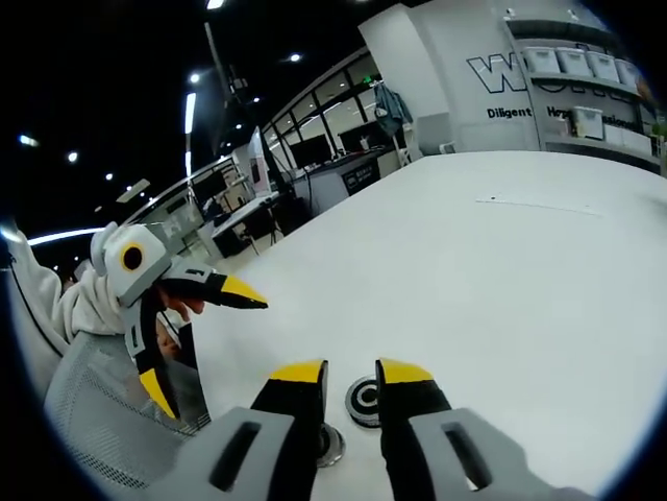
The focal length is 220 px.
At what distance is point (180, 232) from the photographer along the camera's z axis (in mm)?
3657

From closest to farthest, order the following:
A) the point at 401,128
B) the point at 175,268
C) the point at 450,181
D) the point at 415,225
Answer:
the point at 175,268 → the point at 415,225 → the point at 450,181 → the point at 401,128

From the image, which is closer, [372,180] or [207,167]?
[372,180]

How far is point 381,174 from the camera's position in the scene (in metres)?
2.271

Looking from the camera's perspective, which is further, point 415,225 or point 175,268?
point 415,225

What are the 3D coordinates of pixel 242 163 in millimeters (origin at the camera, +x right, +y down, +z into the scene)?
(-2250, -2051, 4173)

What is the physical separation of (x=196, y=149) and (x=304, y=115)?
7.971 feet

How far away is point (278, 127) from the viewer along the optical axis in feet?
14.295

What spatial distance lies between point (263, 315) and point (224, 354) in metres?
0.089

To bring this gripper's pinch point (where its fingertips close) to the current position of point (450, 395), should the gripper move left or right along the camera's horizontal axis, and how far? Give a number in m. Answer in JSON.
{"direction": "right", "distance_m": 0.078}

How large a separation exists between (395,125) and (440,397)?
2.504 metres

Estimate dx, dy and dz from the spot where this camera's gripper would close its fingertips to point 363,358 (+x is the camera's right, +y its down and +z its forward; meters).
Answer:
(0.014, 0.037, 0.074)

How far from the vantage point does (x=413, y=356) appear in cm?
18.1

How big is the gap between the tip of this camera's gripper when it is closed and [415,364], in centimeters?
8.2

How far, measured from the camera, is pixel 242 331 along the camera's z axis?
1.003ft

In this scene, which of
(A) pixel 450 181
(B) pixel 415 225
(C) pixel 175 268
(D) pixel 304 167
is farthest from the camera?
(D) pixel 304 167

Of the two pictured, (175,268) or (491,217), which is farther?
(491,217)

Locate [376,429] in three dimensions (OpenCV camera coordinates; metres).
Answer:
(0.025, 0.134, 0.132)

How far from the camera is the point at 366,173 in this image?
219.8 centimetres

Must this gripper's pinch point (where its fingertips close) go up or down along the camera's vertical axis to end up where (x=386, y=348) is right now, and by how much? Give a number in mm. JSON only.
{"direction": "down", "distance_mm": 27}

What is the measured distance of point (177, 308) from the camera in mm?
233

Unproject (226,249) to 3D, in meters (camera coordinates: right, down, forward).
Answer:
(-1.974, -0.117, 3.325)

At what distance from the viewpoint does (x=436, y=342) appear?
18.3cm

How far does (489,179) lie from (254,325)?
24.87 inches

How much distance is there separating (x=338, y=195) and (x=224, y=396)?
216.7 centimetres

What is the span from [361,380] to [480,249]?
23.2 cm

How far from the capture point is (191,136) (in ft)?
9.061
